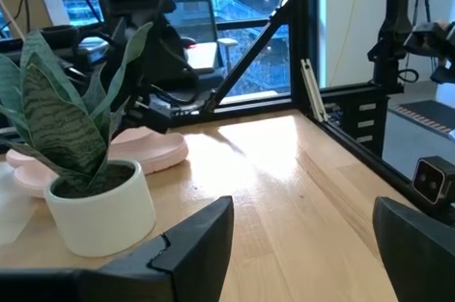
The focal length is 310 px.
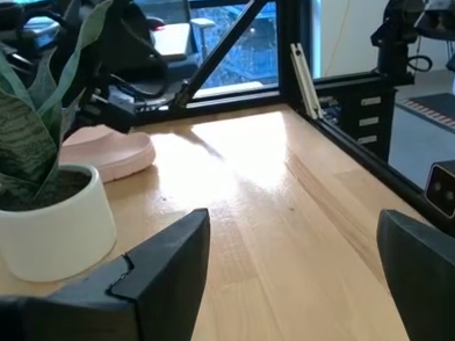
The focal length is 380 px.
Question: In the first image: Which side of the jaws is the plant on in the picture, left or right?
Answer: left

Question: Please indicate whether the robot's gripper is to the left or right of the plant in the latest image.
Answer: right

